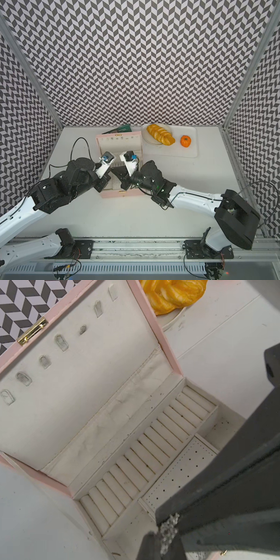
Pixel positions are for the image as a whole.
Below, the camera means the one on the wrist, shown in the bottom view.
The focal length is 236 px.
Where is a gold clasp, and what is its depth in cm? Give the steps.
Pixel: (31, 331)
Opposite edges: (19, 344), (46, 319)
Apparent size = sqrt((46 - 19)^2 + (344 - 319)^2) = 37 px
Physical size: about 3.4 cm
Depth = focal length * physical size / apparent size = 236 * 3.4 / 37 = 21.7 cm
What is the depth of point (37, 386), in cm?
26.5
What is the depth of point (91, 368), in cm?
30.1
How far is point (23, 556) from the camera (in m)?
0.38
